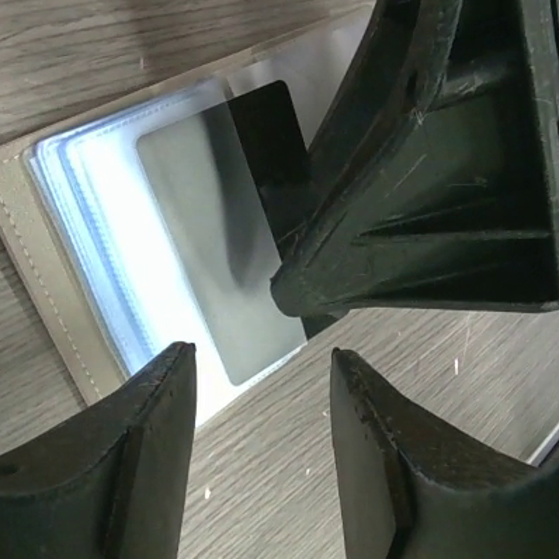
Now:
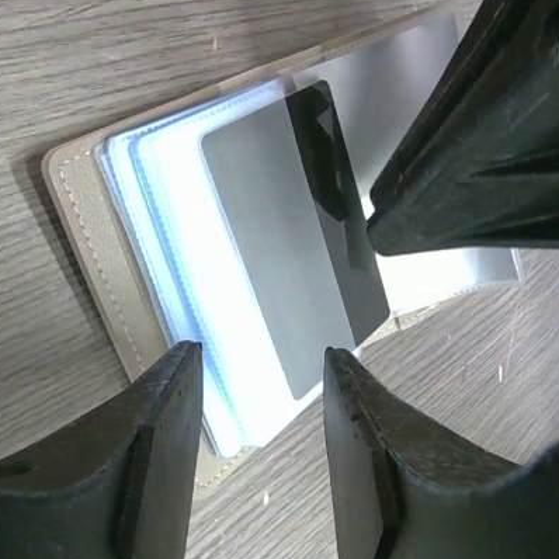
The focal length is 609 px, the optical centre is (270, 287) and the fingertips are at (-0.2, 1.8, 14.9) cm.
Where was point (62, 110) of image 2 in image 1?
out of view
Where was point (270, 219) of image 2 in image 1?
[211, 219]
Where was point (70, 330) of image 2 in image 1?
[1, 341]
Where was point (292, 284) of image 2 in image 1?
[233, 282]
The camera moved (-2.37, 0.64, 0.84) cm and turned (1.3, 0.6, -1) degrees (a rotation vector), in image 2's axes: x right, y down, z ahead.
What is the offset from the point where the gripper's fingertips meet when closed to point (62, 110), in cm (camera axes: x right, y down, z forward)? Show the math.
In image 1: out of view, so can't triangulate
Depth ~ 14.6 cm
Right of the camera = (x - centre x) * depth / focal length = (62 - 270) * 14.6 / 609 = -5.0 cm
Down from the camera = (y - centre y) * depth / focal length = (110 - 287) * 14.6 / 609 = -4.2 cm
Offset = (right, down, depth) - fingertips = (-5.0, -4.2, 14.6) - (-0.2, 1.8, 14.9) = (-4.8, -6.0, -0.3) cm
If I closed now, would that point be between the fingertips? no
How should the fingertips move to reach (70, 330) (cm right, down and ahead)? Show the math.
In image 1: (1, 341)
Lens distortion: small
Without the rotation = (1, 341) rotated by (-1.3, -0.6, 1) degrees = (-8, 350)
Parallax in x = -8 - 70 = -78 px
Pixels from centre = -8 - 270 = -278 px
Depth = (focal length * move right - pixels from centre * move ahead) / parallax = (609 * (-2.37) - (-278) * 0.84) / (-78) = (-1443.33 - (-233.52)) / (-78) = -1209.81 / (-78) = 15.5 cm
Right of the camera = (x - centre x) * depth / focal length = (70 - 270) * 15.5 / 609 = -5.1 cm
Down from the camera = (y - centre y) * depth / focal length = (330 - 287) * 15.5 / 609 = 1.1 cm
Offset = (right, down, depth) - fingertips = (-5.1, 1.1, 15.5) - (-0.2, 1.8, 14.9) = (-4.9, -0.7, 0.6) cm
If I closed now, would that point be between the fingertips? maybe
